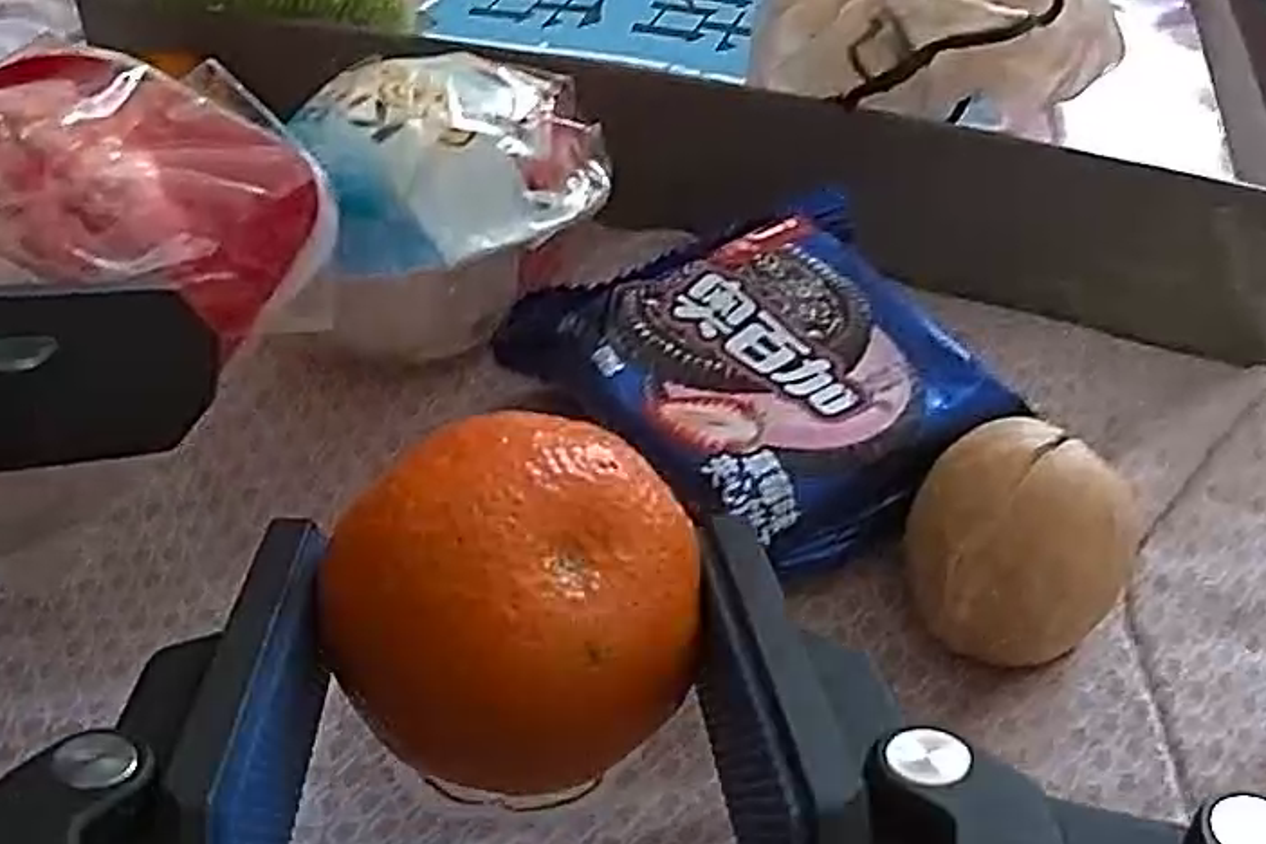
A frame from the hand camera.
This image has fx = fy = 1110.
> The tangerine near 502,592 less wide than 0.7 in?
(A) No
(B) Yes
(A)
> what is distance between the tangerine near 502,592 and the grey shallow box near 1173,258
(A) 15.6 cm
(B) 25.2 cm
(A)
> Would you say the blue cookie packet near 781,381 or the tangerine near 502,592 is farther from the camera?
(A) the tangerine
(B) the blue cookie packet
(B)
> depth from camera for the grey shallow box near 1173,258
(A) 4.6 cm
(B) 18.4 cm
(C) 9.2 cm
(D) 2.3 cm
(B)
